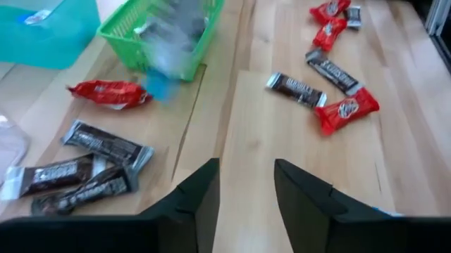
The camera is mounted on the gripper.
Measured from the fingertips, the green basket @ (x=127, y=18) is 0.268 m away.
